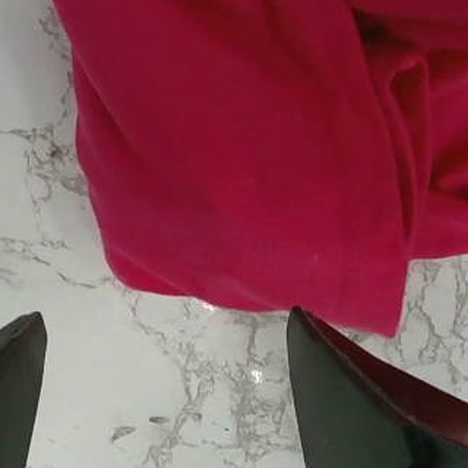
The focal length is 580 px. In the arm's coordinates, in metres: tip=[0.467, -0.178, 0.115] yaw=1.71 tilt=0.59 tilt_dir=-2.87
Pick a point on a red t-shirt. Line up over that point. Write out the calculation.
Red t-shirt: at (331, 94)
Where the gripper would land: (178, 262)
Error right in the picture ≈ 0.048 m
Error up in the picture ≈ 0.056 m
Picture right, in the arm's axes = (cos(yaw), sin(yaw)) = (cos(1.71), sin(1.71)) = (-0.139, 0.990)
Picture up, in the arm's axes = (-sin(yaw), cos(yaw)) = (-0.990, -0.139)
Move = error right × picture right + error up × picture up = 0.048 × (-0.139, 0.990) + 0.056 × (-0.990, -0.139) = (-0.062, 0.040) m
Target = tip + move = (0.467, -0.178) + (-0.062, 0.040) = (0.405, -0.138) m
Length of the move = √((-0.062)² + 0.040²) = 0.074 m
Already lined up (within 0.02 m)? 0.074 ≥ 0.02, so no
